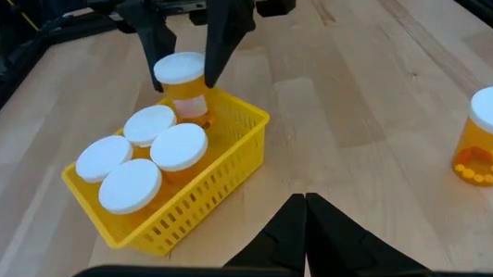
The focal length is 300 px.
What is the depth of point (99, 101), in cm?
42.5
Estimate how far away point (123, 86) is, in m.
0.438
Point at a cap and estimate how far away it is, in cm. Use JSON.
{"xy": [179, 146], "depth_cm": 22.2}
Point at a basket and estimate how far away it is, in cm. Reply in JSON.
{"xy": [148, 230], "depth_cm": 19.9}
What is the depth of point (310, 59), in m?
0.392
